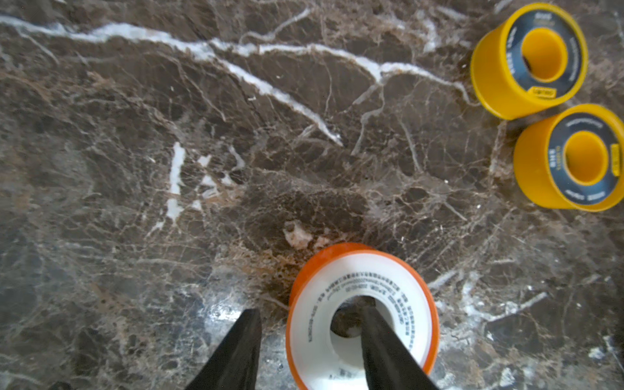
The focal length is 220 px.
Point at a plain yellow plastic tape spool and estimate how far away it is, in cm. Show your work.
Position in the image: (534, 157)
Opposite edges: (568, 109), (568, 208)
Size in pixels = 208 - 109 = 99 px
Real size ≈ 5.2 cm
Distance from the camera = focal length × real size / size in pixels = 220 × 5.2 / 99 = 11.6 cm
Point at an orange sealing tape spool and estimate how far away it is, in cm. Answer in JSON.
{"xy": [518, 87], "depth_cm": 11.8}
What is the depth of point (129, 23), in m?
0.119
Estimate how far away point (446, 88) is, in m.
0.134
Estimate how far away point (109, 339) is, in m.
0.114
